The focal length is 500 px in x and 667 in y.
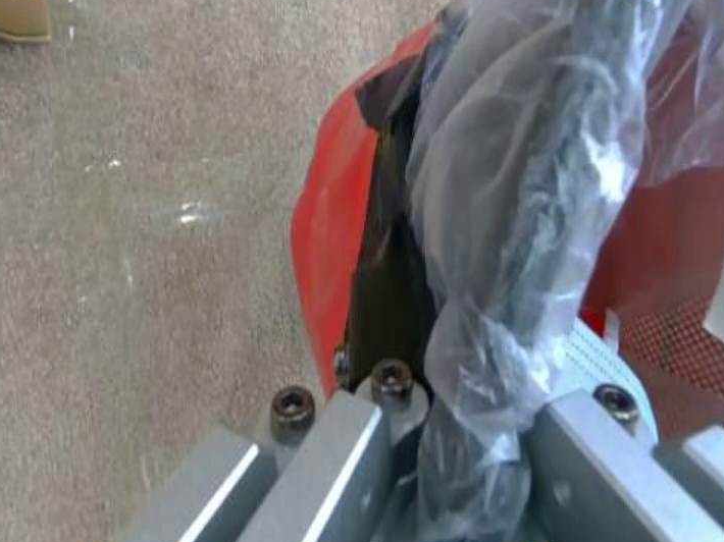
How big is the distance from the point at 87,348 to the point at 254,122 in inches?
7.12

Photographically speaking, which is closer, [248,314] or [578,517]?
[578,517]

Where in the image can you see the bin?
(335, 204)

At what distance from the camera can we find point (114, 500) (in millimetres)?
330

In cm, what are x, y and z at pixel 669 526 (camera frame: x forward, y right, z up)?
(6.7, 4.2, -2.6)

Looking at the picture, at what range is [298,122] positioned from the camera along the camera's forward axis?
430 millimetres

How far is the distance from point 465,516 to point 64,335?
33.3 cm

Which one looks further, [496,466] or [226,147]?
[226,147]

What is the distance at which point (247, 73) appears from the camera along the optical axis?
0.42 metres

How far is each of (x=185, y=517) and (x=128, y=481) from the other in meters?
0.30

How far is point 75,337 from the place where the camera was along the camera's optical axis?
1.122 ft

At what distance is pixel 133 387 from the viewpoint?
347 millimetres

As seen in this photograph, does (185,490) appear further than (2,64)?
No

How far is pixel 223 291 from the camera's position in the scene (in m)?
0.39

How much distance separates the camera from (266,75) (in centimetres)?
42.5

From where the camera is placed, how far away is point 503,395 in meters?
0.09

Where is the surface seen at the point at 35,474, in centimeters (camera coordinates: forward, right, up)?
(32.2, -20.9, -9.8)

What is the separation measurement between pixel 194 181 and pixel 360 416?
33.4 cm
